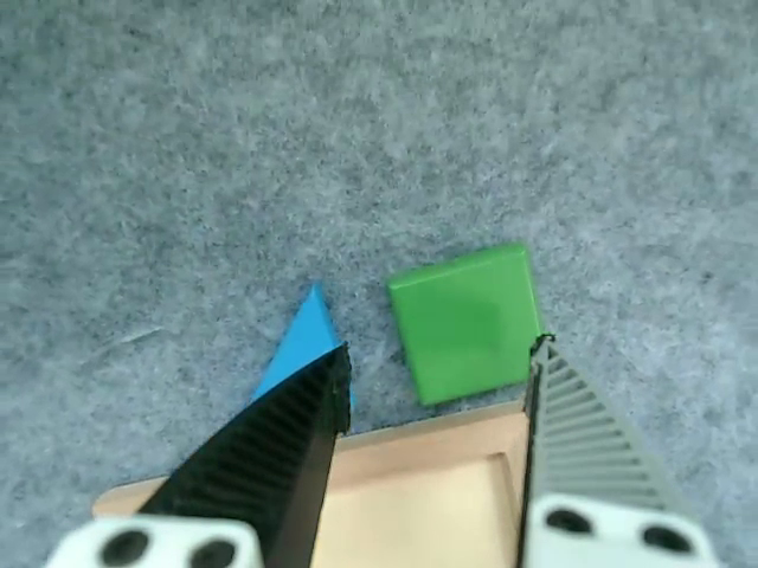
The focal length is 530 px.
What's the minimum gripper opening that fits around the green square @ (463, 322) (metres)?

0.035

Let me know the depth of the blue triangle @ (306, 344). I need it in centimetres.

13.7

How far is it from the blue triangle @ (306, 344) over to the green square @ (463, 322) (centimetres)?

4.0

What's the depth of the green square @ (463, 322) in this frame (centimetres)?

13.4

